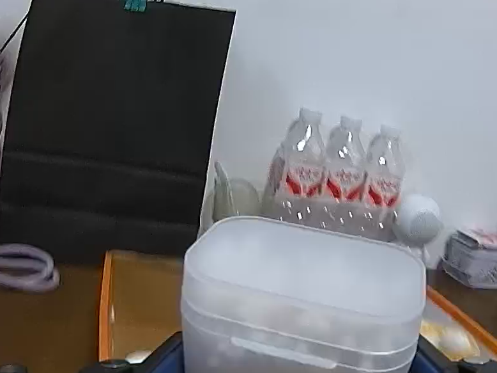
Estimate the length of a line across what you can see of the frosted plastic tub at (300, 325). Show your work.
Physical span ≈ 5.5 cm
Opposite edges: (184, 341), (415, 347)
Apparent span = √((415 - 184)² + (347 - 341)²) = 231 px
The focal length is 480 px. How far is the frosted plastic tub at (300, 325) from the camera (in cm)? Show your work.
Distance = focal length × physical span / apparent span = 480 × 5.5 / 231 = 11.4 cm
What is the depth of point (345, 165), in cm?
66.7
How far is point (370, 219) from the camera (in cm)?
69.3
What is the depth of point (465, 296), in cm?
70.4
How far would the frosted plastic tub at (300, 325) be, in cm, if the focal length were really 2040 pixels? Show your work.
Distance = focal length × physical span / apparent span = 2040 × 5.5 / 231 = 48.6 cm
